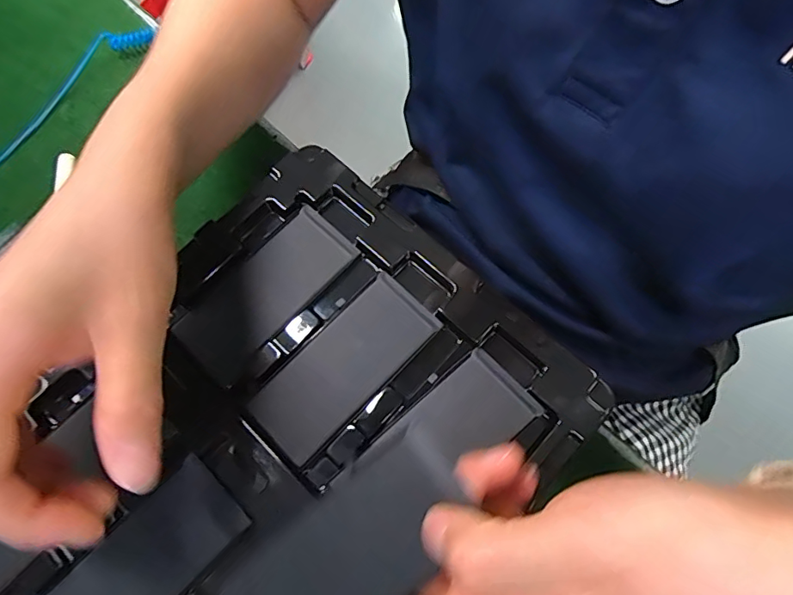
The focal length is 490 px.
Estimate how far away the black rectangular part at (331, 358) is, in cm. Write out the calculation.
Endpoints: (270, 438), (414, 298)
Real span ~ 10.1 cm
Span in the image = sqrt((414 - 270)**2 + (438 - 298)**2) = 201 px
Depth = focal length * real span / span in the image = 490 * 10.1 / 201 = 24.6 cm
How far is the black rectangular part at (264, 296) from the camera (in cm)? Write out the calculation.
Endpoints: (328, 224), (198, 361)
Real span ~ 10.0 cm
Span in the image = sqrt((328 - 198)**2 + (361 - 224)**2) = 189 px
Depth = focal length * real span / span in the image = 490 * 10.0 / 189 = 25.9 cm
